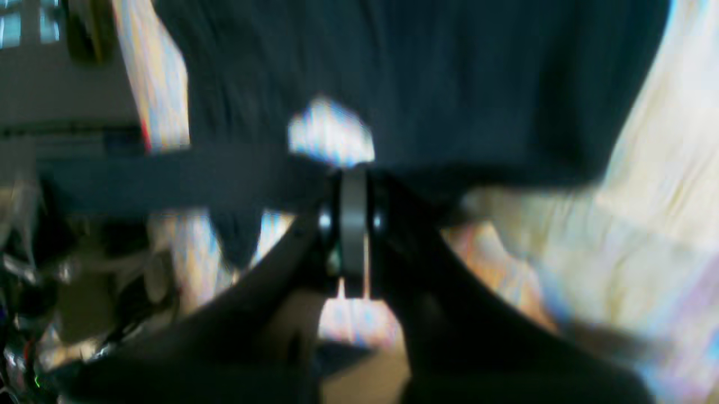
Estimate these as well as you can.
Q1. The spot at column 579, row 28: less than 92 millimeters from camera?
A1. nope

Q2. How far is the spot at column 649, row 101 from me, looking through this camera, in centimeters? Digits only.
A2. 11.5

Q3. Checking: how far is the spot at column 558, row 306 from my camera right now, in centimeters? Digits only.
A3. 14.8

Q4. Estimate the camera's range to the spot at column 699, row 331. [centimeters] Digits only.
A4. 11.4

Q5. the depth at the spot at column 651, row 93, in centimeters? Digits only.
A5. 11.4

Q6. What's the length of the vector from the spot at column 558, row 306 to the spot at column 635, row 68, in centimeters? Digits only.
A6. 10.7

